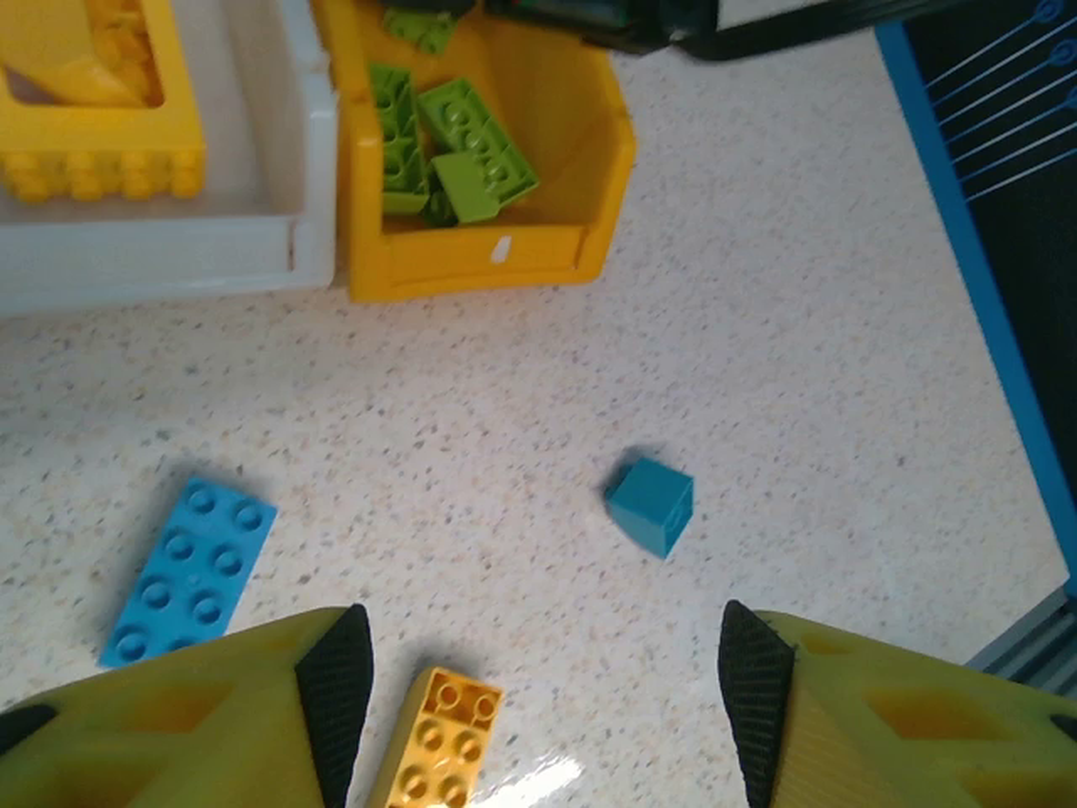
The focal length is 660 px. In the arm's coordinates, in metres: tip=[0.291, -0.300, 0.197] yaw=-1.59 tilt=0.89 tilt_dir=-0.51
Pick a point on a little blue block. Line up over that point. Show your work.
Little blue block: at (648, 505)
Going straight down, the gripper lands at: (307, 608)
Offset right in the picture: about 0.144 m
Offset up in the picture: about 0.046 m
Picture right, in the arm's axes = (cos(yaw), sin(yaw)) = (cos(-1.59), sin(-1.59)) = (-0.019, -1.000)
Picture up, in the arm's axes = (-sin(yaw), cos(yaw)) = (1.000, -0.019)
Move = offset right * picture right + offset up * picture up = 0.144 * (-0.019, -1.000) + 0.046 * (1.000, -0.019) = (0.043, -0.145) m
Goal = tip + move = (0.291, -0.300) + (0.043, -0.145) = (0.334, -0.445) m
Length of the move = sqrt(0.043^2 + (-0.145)^2) = 0.151 m
Lined up before moving (within 0.02 m)? 0.151 >= 0.02, so no
